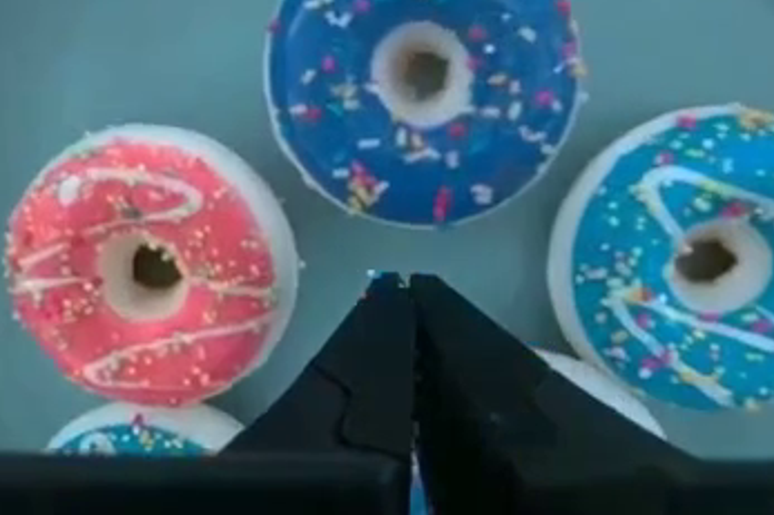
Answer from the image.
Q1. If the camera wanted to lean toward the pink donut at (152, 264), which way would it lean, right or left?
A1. left

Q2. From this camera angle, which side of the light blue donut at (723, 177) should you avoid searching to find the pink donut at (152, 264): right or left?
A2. right

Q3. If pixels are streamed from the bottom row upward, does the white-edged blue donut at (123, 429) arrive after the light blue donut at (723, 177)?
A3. no

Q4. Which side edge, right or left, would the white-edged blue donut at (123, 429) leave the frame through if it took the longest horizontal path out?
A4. right

